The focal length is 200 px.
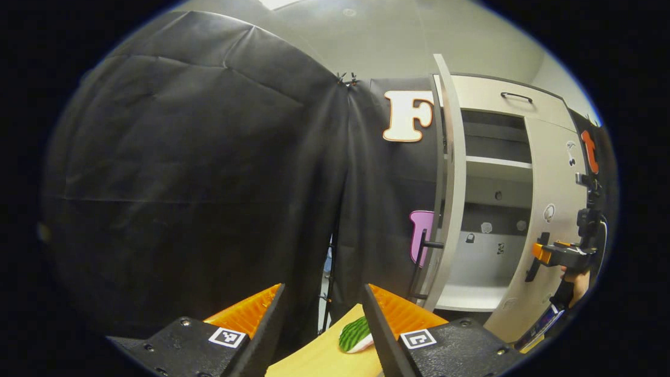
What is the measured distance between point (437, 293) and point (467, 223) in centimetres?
53.5

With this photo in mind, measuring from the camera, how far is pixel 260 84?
0.411 meters

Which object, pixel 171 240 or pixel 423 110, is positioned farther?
pixel 423 110

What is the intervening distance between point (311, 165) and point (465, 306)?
2.260 ft

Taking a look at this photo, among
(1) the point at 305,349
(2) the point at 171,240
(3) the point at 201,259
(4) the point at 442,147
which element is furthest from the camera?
(1) the point at 305,349

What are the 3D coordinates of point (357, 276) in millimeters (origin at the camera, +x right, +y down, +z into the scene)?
(113, 474, 831)

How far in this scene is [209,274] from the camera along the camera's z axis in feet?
1.010

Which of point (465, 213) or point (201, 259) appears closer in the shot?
point (201, 259)

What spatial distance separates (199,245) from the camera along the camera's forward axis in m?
0.295

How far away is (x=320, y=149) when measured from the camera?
0.662 meters

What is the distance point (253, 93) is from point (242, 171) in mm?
227

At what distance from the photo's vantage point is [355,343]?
529mm

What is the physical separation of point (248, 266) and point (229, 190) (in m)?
0.214

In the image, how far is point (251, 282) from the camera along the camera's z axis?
404 mm

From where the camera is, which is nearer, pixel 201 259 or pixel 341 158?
pixel 201 259

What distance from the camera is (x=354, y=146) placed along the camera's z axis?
86.0 cm

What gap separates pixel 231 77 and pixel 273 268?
0.572 meters

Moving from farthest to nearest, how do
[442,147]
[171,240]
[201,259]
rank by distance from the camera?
[442,147], [201,259], [171,240]

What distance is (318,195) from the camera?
66.9cm

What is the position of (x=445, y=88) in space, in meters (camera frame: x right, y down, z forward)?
(0.153, -0.160, 0.202)

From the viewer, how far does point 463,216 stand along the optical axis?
600 mm

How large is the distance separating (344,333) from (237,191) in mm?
769

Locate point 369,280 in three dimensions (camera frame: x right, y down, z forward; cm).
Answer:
(16.9, 49.3, 81.8)
